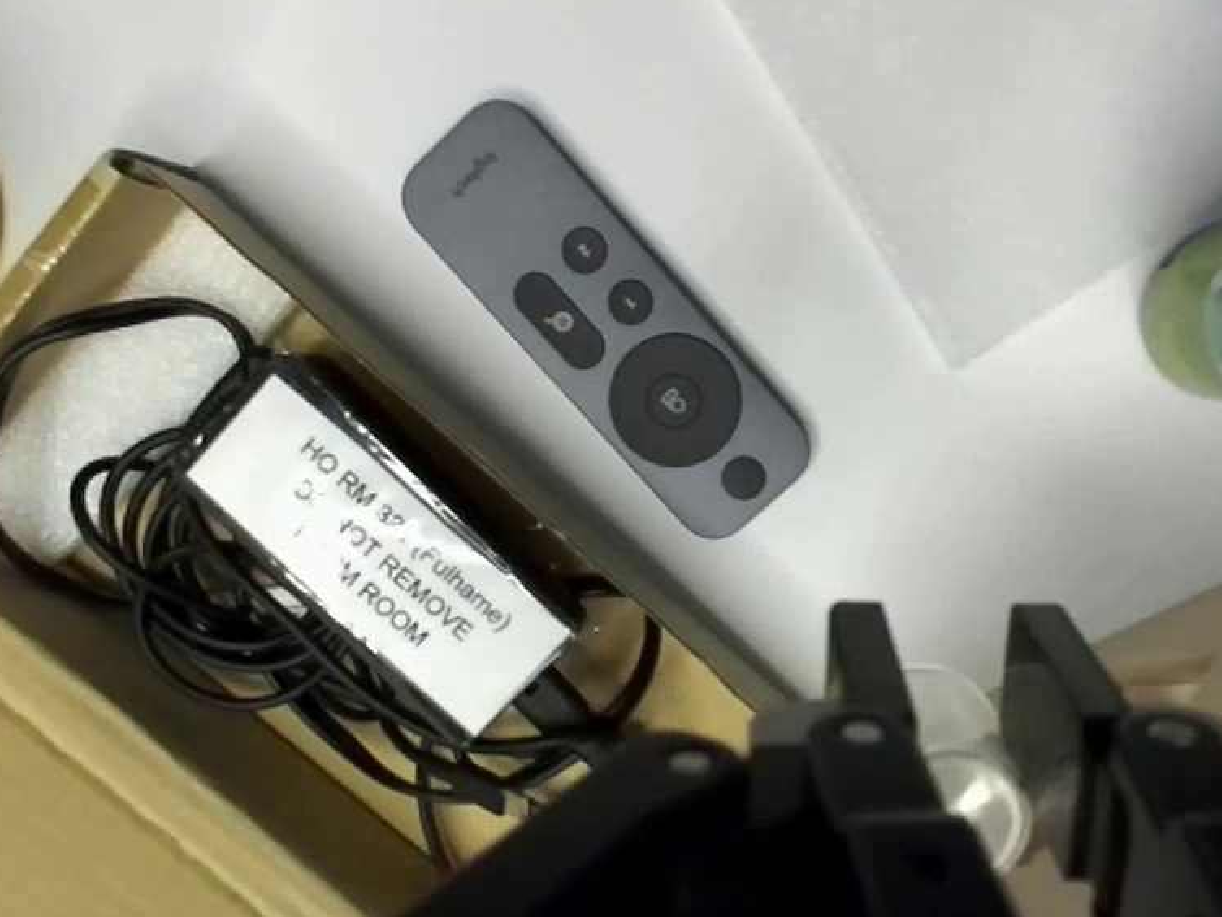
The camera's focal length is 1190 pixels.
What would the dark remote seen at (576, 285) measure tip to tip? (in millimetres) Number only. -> 138
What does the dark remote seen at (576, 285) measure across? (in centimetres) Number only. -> 4.6
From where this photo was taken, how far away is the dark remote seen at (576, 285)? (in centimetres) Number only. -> 34.3
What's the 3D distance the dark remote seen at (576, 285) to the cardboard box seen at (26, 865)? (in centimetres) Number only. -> 21.8
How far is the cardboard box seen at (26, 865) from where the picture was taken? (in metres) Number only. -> 0.322
